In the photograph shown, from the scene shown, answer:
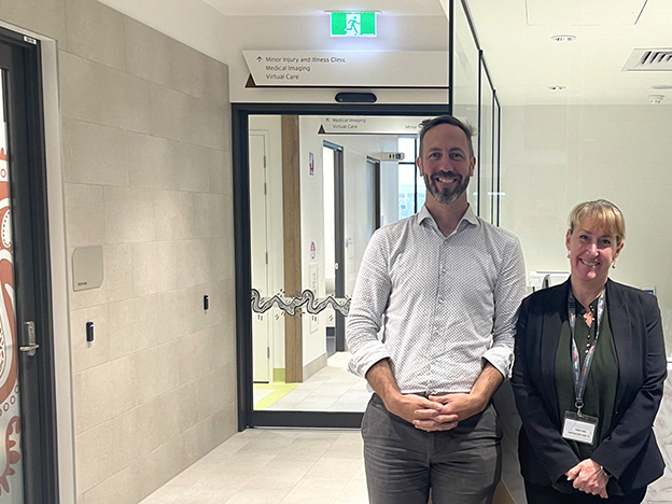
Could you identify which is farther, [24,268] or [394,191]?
[394,191]

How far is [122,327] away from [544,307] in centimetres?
237

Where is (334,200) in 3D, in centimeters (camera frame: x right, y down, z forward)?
(-1, -38, 525)

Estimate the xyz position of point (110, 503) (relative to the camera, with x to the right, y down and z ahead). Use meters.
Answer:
(-1.11, 1.24, 3.48)

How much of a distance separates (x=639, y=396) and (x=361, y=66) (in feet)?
11.1

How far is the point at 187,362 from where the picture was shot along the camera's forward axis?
4.28 metres

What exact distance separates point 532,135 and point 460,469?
3.65 feet

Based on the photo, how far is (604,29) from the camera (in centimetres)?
221

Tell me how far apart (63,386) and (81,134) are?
114 cm

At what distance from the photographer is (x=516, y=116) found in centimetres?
235

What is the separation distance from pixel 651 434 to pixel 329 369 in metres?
3.67

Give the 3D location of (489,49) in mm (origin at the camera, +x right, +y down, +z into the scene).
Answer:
(539, -713, 2445)

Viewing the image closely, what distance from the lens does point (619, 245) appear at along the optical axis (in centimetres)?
188

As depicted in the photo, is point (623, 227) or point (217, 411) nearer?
point (623, 227)

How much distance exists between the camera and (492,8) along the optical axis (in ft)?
7.70

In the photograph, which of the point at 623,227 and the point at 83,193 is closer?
the point at 623,227

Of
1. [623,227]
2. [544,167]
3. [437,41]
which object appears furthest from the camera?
[437,41]

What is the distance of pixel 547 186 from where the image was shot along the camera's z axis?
2.28m

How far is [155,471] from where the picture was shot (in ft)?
12.8

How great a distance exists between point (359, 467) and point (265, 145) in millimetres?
2299

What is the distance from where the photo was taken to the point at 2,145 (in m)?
2.97

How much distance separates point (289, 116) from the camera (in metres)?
4.94

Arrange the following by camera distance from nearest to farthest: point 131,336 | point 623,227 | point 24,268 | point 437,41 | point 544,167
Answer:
point 623,227
point 544,167
point 24,268
point 131,336
point 437,41
